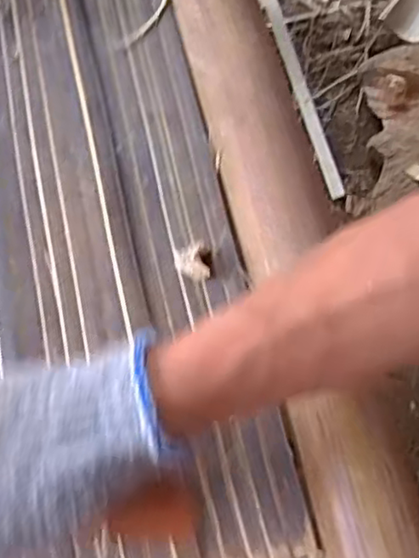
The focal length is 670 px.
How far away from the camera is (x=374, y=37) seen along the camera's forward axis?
2.672 ft

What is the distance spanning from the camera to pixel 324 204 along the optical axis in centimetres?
76.4

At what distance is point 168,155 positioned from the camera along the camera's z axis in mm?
438

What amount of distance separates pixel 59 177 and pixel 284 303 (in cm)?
20.4

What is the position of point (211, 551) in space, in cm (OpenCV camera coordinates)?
(0.2, 13.9, 35.6)

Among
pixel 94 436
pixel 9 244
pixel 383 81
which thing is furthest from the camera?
pixel 383 81

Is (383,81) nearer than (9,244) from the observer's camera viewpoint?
No

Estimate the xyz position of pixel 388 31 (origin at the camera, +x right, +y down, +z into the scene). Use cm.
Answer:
(22.7, -31.4, 80.8)

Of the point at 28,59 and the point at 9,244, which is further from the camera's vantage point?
the point at 28,59

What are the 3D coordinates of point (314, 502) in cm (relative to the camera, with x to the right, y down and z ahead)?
(5.6, 11.8, 36.1)

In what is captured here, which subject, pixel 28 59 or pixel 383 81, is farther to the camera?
pixel 383 81

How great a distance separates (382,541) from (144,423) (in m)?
0.159

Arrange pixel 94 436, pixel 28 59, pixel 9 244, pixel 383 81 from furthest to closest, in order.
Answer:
pixel 383 81 → pixel 28 59 → pixel 9 244 → pixel 94 436

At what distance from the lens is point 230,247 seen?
0.413 meters

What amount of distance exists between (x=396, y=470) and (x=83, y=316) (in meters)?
0.193

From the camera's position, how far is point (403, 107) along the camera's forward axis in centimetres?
76.1

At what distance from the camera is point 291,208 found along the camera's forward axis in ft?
1.334

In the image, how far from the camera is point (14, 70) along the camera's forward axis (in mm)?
461

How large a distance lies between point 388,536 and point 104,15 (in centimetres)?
38.9

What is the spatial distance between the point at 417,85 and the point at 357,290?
54.9cm

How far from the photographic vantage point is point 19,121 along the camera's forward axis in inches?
17.49

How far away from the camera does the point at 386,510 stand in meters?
0.347

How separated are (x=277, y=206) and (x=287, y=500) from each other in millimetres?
169
